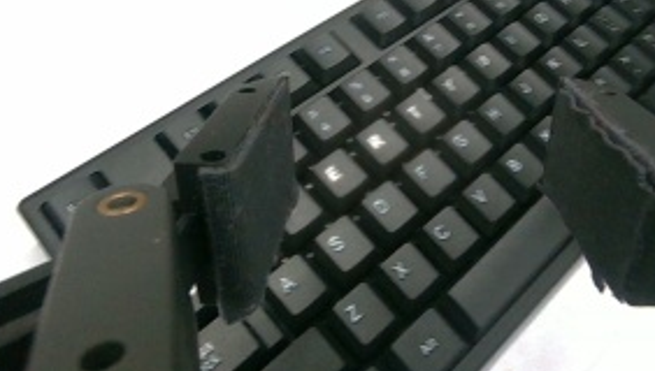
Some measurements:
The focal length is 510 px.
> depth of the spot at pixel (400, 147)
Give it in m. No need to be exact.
0.17m
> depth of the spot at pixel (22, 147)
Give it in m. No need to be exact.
0.19m
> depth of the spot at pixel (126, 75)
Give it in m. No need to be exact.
0.20m
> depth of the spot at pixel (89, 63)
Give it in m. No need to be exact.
0.20m
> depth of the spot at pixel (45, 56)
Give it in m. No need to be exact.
0.20m
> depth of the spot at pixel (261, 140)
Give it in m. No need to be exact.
0.09m
